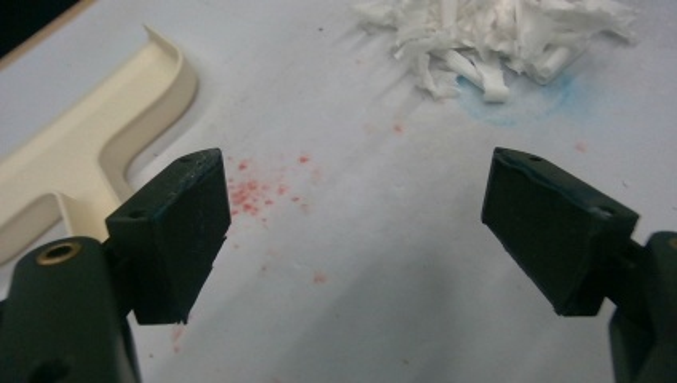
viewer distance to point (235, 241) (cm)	15.1
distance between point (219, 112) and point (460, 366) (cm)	17.2
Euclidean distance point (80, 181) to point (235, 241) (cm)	12.0
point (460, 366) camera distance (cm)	10.6
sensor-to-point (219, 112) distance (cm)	19.9
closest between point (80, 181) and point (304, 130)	point (304, 130)
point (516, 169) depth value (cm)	8.7
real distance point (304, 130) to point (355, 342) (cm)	10.1
